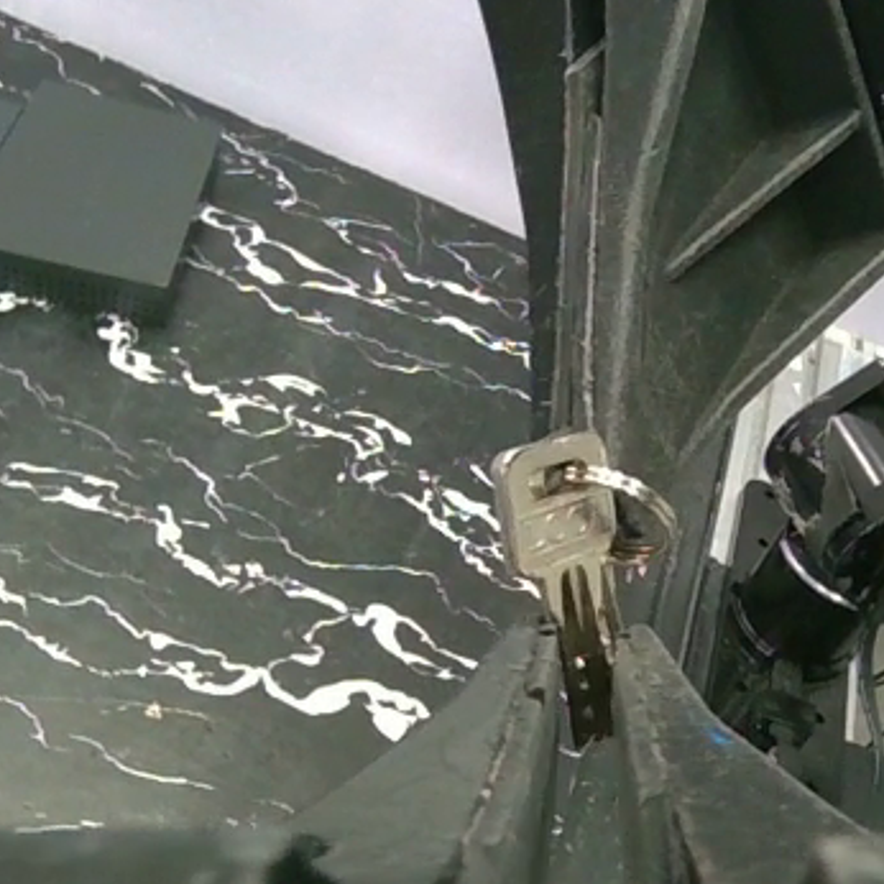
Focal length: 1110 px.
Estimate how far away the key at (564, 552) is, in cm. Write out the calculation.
Real span ≈ 3.8 cm
Opposite edges: (545, 440), (597, 737)
Span in the image = √((597 − 545)² + (737 − 440)²) = 302 px
Depth = focal length × real span / span in the image = 1110 × 3.8 / 302 = 14.0 cm
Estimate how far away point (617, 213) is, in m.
0.147
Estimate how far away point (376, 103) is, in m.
0.711
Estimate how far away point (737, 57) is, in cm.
16.8
